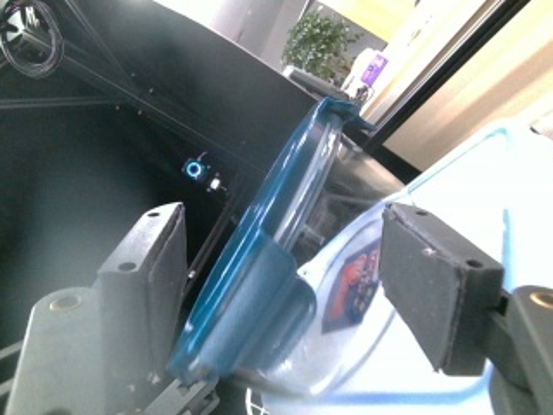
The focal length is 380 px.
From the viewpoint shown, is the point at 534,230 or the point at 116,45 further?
the point at 116,45

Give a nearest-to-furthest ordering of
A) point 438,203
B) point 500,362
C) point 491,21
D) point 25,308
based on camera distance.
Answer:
1. point 500,362
2. point 438,203
3. point 491,21
4. point 25,308

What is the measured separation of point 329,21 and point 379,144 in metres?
3.119

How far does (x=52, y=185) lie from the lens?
4.206ft

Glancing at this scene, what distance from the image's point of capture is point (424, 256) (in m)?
0.084

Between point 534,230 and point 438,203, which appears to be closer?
point 534,230

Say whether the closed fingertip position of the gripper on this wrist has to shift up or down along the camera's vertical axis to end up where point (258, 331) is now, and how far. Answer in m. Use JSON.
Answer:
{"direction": "down", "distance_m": 0.036}

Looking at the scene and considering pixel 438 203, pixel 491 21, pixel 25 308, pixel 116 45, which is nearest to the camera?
pixel 438 203

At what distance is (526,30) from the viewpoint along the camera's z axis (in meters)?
1.105

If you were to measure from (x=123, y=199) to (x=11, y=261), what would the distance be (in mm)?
416

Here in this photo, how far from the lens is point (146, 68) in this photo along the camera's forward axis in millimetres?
1385

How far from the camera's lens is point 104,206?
1342 millimetres

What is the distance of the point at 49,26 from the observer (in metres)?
1.258

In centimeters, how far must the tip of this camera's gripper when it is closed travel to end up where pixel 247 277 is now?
2.4

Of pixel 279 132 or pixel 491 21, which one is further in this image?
pixel 279 132

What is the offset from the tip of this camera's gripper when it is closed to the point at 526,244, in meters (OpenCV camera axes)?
(0.075, 0.005, 0.008)

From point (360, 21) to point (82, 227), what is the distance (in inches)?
129.75

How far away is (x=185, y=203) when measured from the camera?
148.8 centimetres

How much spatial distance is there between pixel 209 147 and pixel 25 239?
28.81 inches

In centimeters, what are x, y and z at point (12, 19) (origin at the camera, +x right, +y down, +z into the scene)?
(-95.5, -68.0, 128.9)

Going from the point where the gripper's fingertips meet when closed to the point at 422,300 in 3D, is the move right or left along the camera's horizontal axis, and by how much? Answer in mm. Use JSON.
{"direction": "right", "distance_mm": 31}

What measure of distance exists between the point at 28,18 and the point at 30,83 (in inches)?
9.67

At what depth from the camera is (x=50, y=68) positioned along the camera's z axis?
1299 millimetres

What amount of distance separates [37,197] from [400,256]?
1439 mm

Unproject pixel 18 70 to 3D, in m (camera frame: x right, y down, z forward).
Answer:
(-0.951, -0.507, 1.312)

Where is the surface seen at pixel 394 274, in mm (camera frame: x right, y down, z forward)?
(30, 17, 98)

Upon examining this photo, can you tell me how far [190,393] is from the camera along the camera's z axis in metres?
0.226
